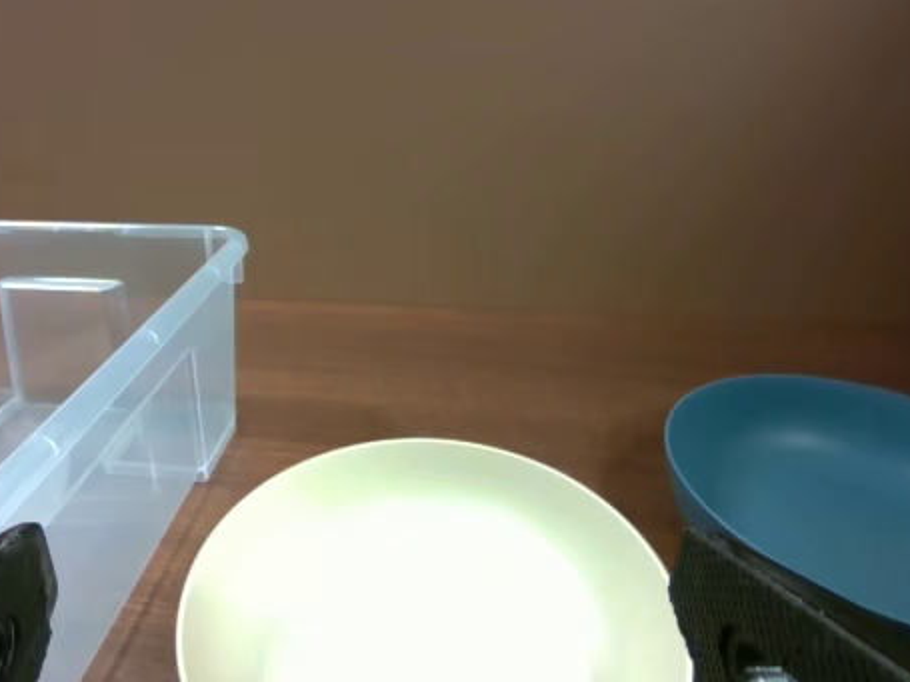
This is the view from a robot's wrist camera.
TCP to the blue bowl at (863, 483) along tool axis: 23.9cm
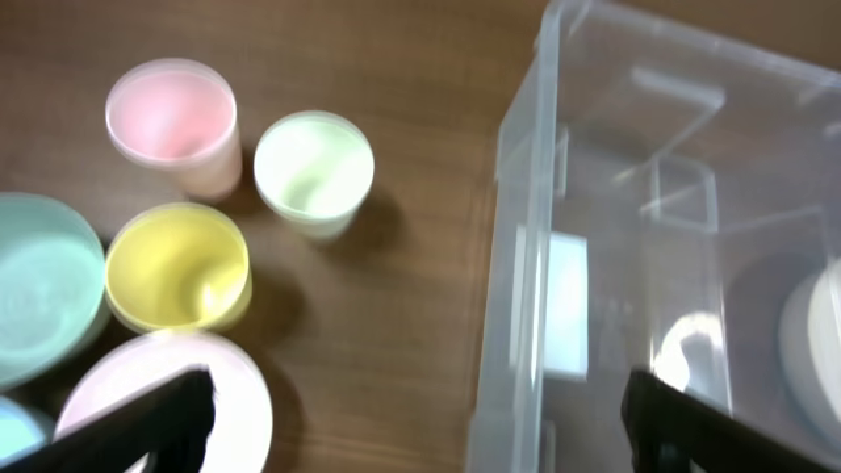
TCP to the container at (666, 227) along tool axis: 31.4cm
